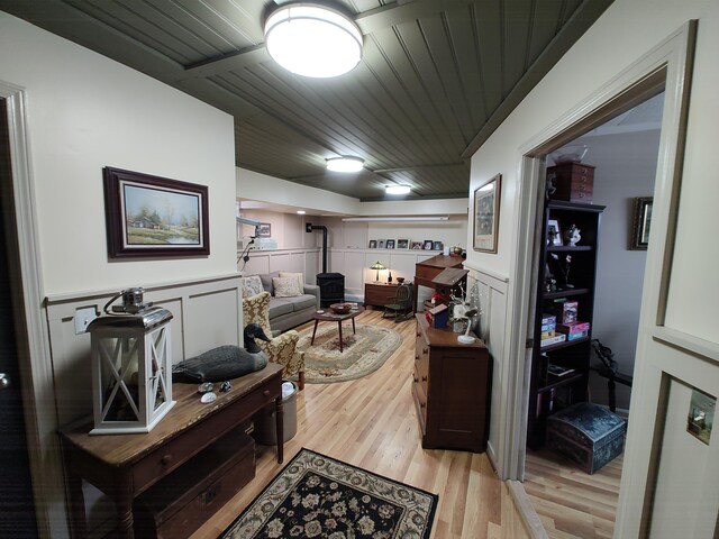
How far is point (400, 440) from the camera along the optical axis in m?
2.26

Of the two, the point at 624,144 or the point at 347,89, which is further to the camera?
the point at 624,144

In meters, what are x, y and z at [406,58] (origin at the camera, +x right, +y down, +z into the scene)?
(0.22, -1.01, 1.37)

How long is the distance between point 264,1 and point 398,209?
516 cm

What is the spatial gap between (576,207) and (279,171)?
320cm

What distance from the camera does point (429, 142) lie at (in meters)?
2.59

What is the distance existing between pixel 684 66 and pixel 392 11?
0.90 metres

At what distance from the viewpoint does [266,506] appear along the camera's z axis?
1.67m

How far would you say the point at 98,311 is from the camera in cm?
141

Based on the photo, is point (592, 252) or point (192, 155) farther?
point (592, 252)

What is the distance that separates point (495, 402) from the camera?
2021 millimetres

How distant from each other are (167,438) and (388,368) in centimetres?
265

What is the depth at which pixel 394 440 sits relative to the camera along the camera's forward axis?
7.41 ft

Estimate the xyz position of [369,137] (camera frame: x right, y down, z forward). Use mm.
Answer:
(82, -1140, 2480)

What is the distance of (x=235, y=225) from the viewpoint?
2.16 meters

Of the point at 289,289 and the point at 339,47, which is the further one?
the point at 289,289

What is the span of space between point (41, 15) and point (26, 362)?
4.57ft

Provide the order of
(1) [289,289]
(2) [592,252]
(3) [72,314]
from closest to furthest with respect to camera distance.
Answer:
(3) [72,314] < (2) [592,252] < (1) [289,289]

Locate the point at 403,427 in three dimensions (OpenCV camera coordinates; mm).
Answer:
(376, 1339, 2436)

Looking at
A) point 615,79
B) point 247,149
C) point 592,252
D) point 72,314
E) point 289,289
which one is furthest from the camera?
point 289,289

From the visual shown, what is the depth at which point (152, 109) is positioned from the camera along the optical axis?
1582 millimetres

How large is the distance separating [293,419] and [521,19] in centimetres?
271

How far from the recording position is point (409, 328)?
5180 millimetres
